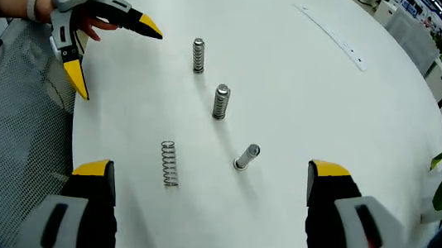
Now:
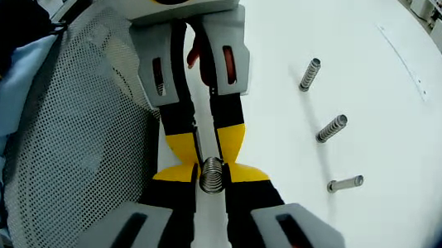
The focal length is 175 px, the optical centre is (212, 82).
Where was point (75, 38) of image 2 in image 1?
[8, 51]
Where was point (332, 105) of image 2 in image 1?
[232, 82]
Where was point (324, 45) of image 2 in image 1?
[228, 29]
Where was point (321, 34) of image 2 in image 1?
[227, 20]
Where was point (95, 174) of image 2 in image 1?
[24, 165]
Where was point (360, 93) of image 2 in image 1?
[268, 68]
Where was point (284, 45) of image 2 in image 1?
[184, 35]
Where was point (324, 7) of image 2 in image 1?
out of view
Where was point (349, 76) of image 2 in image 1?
[255, 54]
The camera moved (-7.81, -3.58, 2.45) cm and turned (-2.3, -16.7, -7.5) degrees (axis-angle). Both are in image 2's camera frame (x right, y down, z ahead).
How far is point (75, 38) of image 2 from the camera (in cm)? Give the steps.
Match in image 1: (8, 51)
Lens distortion: too large to triangulate
Depth ≈ 17.8 cm
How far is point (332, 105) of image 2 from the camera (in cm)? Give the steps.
Match in image 1: (232, 82)
Lens distortion: too large to triangulate
Depth ≈ 22.0 cm
